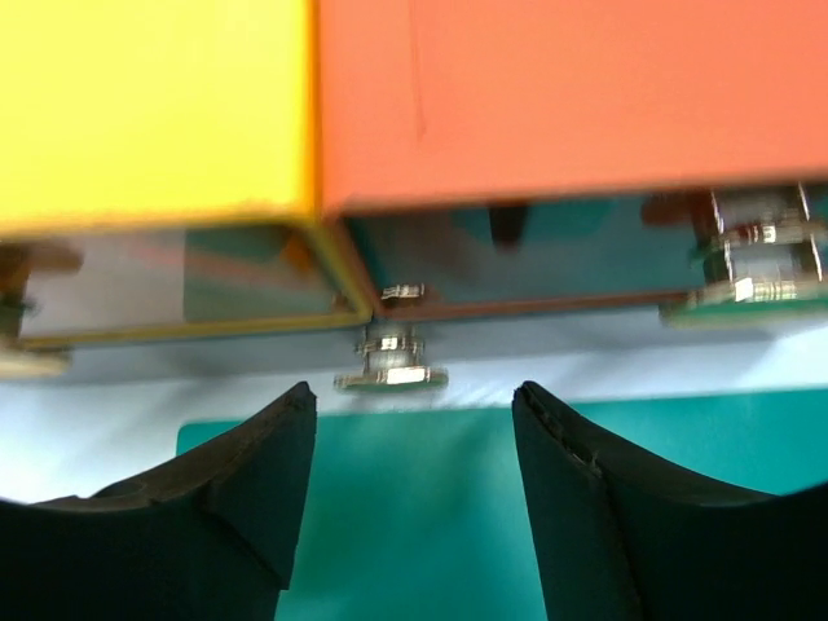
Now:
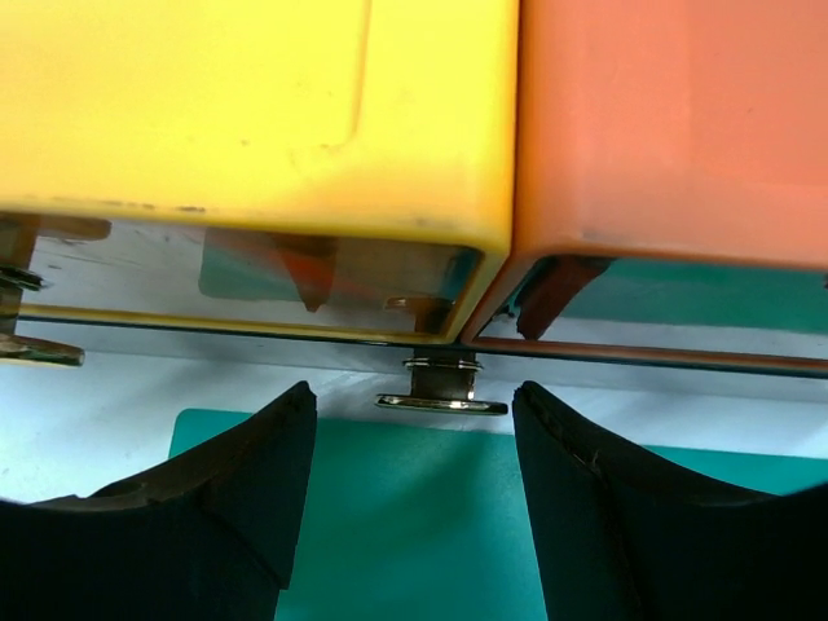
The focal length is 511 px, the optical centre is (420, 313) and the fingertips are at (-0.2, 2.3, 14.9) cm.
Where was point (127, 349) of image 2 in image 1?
[127, 375]
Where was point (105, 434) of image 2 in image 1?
[120, 454]
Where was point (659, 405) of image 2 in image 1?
[604, 364]
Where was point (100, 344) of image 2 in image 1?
[102, 374]
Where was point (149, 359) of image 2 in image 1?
[147, 383]
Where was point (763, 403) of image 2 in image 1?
[700, 346]
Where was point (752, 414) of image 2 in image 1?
[691, 358]
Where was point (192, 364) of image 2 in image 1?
[185, 383]
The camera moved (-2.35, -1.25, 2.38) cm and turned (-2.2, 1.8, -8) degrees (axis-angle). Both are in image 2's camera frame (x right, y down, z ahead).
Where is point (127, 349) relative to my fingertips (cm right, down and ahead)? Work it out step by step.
Match in image 1: (127, 375)
Lens distortion: small
Corrected for the turn = (127, 375) rotated by (2.2, -1.8, 8) degrees = (102, 313)
Parallax in y = 313 - 349 = -36 px
Pixels from centre = 313 - 313 = 0 px
Depth = (focal length * move down - pixels from centre * move ahead) / parallax = (511 * (-1.25) - 0 * 2.38) / (-36) = (-638.75 - 0) / (-36) = -638.75 / (-36) = 17.7 cm
Right of the camera = (x - centre x) * depth / focal length = (127 - 420) * 17.7 / 511 = -10.1 cm
Down from the camera = (y - centre y) * depth / focal length = (349 - 313) * 17.7 / 511 = 1.2 cm
Offset = (right, down, depth) - fingertips = (-10.1, 1.2, 17.7) - (-0.2, 2.3, 14.9) = (-9.9, -1.1, 2.8) cm
Between the fingers? no
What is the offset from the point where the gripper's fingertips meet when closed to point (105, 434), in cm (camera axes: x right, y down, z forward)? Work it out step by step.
Match in image 1: (120, 454)
Lens distortion: small
Corrected for the turn = (120, 454) rotated by (2.2, -1.8, 8) degrees = (85, 391)
Parallax in y = 391 - 434 = -43 px
Pixels from centre = 391 - 313 = 78 px
Depth = (focal length * move down - pixels from centre * move ahead) / parallax = (511 * (-1.25) - 78 * 2.38) / (-43) = (-638.75 - 185.64) / (-43) = -824.39 / (-43) = 19.2 cm
Right of the camera ~ -12.0 cm
Down from the camera ~ 4.6 cm
Offset = (right, down, depth) - fingertips = (-12.0, 4.6, 19.2) - (-0.2, 2.3, 14.9) = (-11.8, 2.3, 4.3) cm
Between the fingers? no
